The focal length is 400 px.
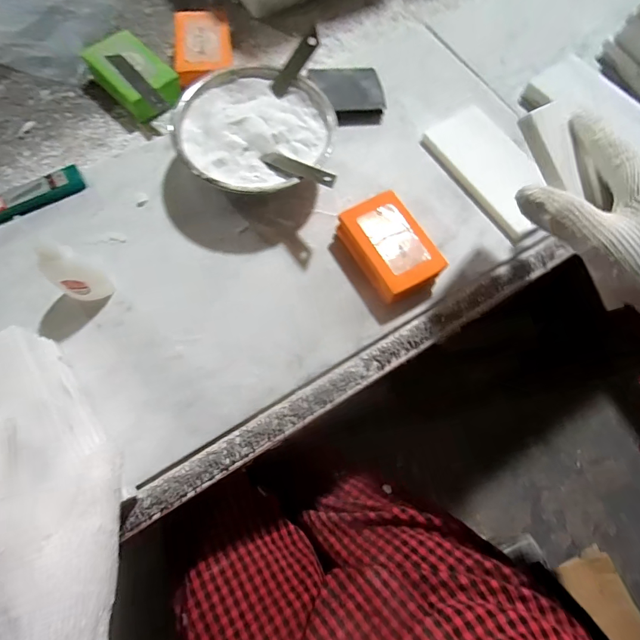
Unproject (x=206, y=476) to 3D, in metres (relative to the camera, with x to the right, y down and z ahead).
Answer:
(-0.094, 0.129, 0.318)

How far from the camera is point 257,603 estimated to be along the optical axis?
38.9 cm

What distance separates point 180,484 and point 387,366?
20.3 cm

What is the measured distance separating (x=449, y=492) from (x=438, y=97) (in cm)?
100.0

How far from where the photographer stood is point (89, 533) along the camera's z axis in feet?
0.702

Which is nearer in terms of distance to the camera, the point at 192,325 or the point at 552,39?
the point at 192,325

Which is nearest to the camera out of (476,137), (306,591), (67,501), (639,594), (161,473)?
(67,501)

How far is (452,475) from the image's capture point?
1114 millimetres

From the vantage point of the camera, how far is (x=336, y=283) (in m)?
0.371

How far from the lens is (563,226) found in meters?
0.271

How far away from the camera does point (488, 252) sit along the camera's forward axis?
1.294 ft

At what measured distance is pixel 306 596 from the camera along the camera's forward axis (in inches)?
15.35

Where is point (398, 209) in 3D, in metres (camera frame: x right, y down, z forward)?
(0.070, -0.100, 0.367)

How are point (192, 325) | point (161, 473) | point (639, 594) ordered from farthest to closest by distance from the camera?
point (639, 594) → point (192, 325) → point (161, 473)

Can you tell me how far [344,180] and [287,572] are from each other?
418 mm

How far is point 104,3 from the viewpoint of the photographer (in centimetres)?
49.4

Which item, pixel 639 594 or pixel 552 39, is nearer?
pixel 552 39

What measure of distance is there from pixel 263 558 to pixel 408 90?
54.8cm

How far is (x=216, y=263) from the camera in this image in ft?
1.225

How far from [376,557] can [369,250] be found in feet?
1.003

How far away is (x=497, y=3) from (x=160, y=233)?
1.768 feet

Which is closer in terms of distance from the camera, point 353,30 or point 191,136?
point 191,136

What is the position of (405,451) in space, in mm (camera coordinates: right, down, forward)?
(246, 378, 1142)
